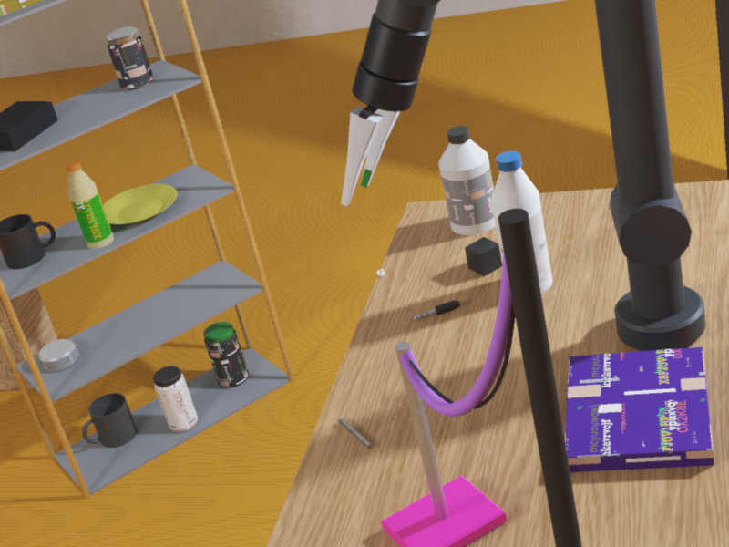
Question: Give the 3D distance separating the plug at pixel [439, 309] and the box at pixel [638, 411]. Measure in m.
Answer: About 0.35m

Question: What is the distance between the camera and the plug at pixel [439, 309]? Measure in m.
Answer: About 1.61m

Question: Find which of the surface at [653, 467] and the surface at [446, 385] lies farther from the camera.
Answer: The surface at [446, 385]

